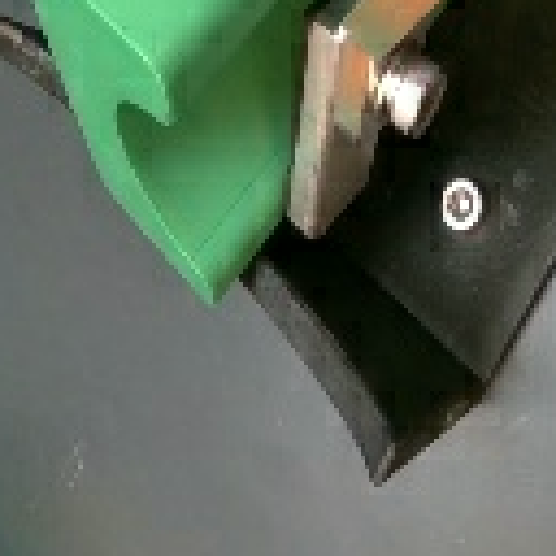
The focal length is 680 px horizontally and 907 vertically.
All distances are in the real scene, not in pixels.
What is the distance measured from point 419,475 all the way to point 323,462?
0.090 ft

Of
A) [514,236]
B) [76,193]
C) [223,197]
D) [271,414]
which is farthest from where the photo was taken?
[76,193]

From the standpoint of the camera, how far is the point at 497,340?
0.560ft

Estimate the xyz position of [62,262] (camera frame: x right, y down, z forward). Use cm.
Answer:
(-8.0, -0.4, 24.7)

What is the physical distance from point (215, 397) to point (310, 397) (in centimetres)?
3.3

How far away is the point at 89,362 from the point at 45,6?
0.147 metres

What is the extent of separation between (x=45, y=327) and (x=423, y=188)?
14.8 cm

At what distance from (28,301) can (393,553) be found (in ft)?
0.496

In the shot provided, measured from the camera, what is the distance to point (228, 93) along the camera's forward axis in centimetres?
13.2

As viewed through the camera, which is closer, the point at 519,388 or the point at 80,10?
the point at 80,10

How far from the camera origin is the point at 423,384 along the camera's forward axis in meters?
0.143

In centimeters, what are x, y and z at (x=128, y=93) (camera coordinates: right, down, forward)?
(-2.3, -2.1, 10.3)

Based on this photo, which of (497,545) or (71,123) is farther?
(71,123)

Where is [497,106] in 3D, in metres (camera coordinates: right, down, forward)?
(0.053, -0.031, 0.170)

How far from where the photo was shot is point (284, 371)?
0.673ft

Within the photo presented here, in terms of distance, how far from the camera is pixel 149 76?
0.092 meters

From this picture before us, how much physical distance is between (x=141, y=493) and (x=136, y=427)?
0.054 feet

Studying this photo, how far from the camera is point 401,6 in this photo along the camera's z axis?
0.112m

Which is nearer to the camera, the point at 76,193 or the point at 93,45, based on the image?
the point at 93,45

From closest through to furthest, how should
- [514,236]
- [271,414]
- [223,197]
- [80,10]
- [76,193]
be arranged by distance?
[80,10] → [223,197] → [514,236] → [271,414] → [76,193]

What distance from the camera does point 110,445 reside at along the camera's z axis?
0.774ft

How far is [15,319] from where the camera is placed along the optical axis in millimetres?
258

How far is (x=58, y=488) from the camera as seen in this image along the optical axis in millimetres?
248
